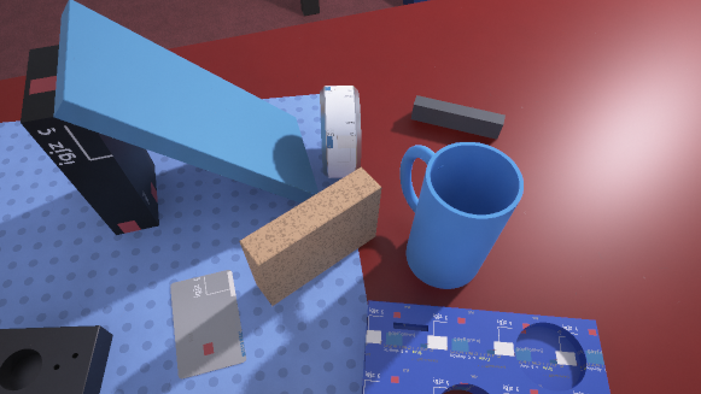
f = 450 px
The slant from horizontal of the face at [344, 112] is 20°.
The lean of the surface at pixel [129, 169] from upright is 1°.
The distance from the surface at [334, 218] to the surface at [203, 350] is 0.152m.
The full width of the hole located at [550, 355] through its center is 0.053m.
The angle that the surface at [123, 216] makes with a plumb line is 0°.
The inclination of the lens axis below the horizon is 54°.
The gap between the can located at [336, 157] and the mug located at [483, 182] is 0.038m.
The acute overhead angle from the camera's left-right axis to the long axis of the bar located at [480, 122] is 18°.
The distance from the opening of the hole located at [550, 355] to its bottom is 0.010m.
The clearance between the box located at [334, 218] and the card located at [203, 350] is 0.019m.
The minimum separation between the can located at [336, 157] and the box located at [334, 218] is 0.028m.
